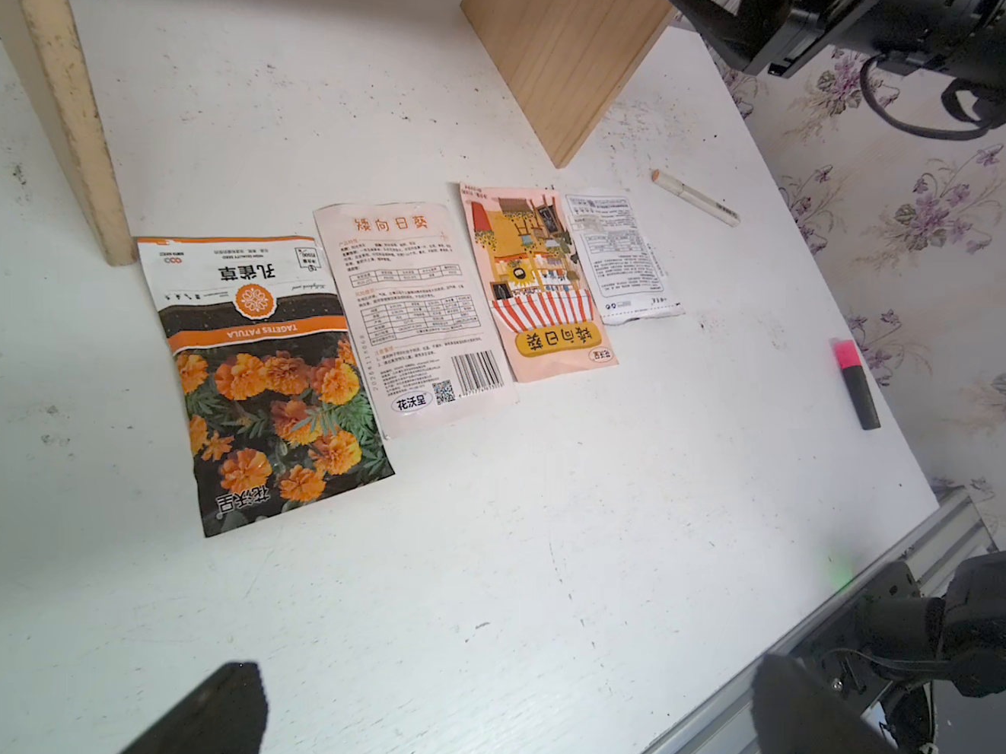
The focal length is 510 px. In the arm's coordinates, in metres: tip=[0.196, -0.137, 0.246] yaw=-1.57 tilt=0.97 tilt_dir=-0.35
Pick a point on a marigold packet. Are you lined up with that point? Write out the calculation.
Marigold packet: at (278, 407)
Going straight down, the gripper lands at: (319, 653)
Error right in the picture ~ -0.043 m
Error up in the picture ~ 0.130 m
Picture right, in the arm's axes = (cos(yaw), sin(yaw)) = (cos(-1.57), sin(-1.57)) = (0.001, -1.000)
Picture up, in the arm's axes = (-sin(yaw), cos(yaw)) = (1.000, 0.001)
Move = error right * picture right + error up * picture up = -0.043 * (0.001, -1.000) + 0.130 * (1.000, 0.001) = (0.130, 0.043) m
Target = tip + move = (0.196, -0.137) + (0.130, 0.043) = (0.326, -0.094) m
Length of the move = sqrt(0.130**2 + 0.043**2) = 0.137 m
Lined up (within 0.02 m)? 0.137 >= 0.02, so no
